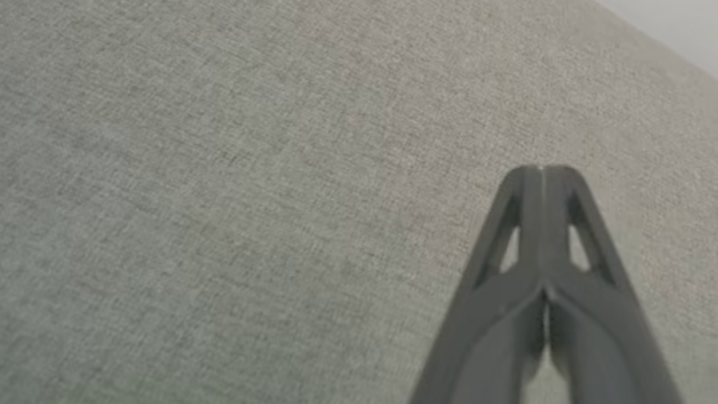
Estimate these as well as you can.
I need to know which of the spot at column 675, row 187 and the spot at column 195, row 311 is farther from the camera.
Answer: The spot at column 675, row 187
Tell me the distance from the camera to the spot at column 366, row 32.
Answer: Around 27.7cm
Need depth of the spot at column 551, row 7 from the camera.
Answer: Around 36.4cm
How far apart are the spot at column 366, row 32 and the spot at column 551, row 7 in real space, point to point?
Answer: Around 14.5cm
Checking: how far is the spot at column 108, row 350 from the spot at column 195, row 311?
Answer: Around 2.1cm
